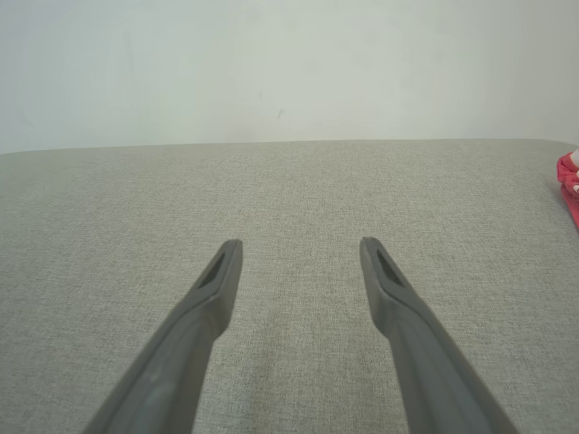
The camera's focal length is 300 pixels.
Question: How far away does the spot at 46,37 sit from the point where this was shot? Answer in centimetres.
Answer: 60.3 cm.

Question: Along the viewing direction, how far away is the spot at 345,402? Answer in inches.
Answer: 5.4 in.

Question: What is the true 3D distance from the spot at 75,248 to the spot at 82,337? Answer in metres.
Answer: 0.093 m.

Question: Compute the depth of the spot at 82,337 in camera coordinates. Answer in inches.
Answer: 7.1 in.

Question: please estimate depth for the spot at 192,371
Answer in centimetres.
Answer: 6.8 cm.

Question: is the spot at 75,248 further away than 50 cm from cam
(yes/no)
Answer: No.

